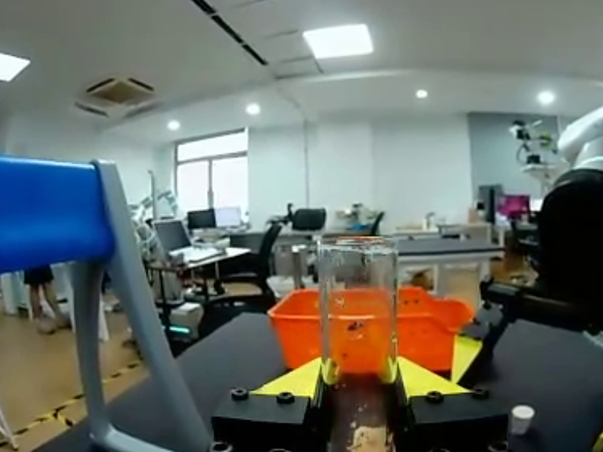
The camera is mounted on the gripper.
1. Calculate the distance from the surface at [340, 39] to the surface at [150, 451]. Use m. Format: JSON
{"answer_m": 3.34}
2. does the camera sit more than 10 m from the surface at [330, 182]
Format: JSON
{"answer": false}
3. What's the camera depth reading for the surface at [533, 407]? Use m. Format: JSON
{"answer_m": 0.27}
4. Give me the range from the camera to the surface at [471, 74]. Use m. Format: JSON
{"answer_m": 3.37}
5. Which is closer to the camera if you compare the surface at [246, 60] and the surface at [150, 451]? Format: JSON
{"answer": "surface at [150, 451]"}
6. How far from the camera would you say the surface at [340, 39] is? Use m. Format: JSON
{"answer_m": 2.90}
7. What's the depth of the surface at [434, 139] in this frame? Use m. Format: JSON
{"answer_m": 4.86}
